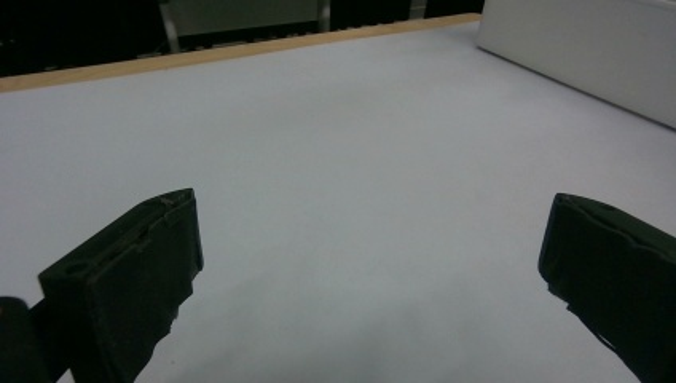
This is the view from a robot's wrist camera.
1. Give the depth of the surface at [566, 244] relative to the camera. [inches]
About 3.1 inches.
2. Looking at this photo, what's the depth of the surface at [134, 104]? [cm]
Somewhere near 30.5 centimeters.
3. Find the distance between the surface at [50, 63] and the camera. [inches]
About 62.8 inches.
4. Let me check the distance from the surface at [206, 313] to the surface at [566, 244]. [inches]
It's about 5.8 inches.
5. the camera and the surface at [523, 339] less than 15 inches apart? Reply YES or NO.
YES
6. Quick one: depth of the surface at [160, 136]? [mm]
Close to 270 millimeters.
